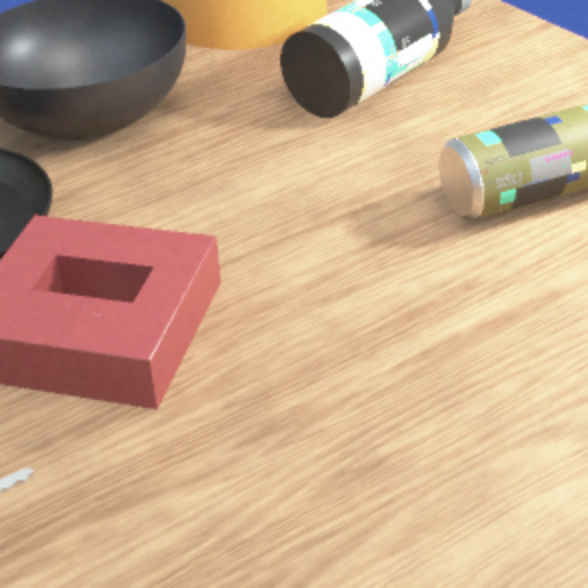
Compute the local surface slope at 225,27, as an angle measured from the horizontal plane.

88°.

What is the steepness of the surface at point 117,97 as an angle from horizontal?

81°.

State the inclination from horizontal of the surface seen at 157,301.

0°.

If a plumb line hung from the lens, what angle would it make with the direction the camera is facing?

52°.

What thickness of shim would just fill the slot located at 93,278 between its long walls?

3 cm.

